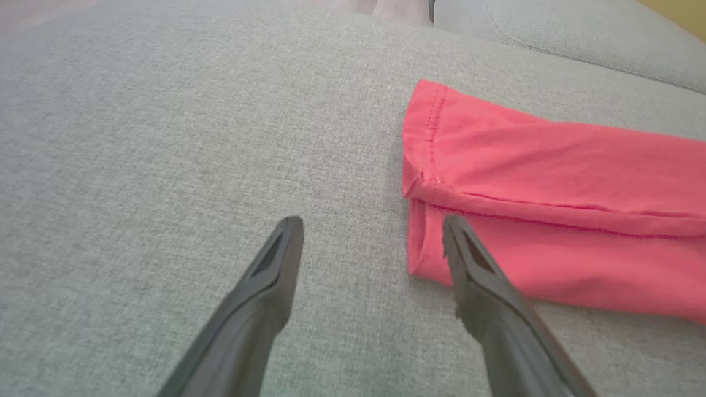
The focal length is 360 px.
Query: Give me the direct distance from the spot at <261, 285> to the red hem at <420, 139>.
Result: Approx. 12.0 centimetres.
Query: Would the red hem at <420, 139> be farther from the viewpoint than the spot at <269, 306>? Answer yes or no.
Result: Yes.
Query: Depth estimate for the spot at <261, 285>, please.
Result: Approx. 7.8 centimetres.
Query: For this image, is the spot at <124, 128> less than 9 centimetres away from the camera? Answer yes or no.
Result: No.
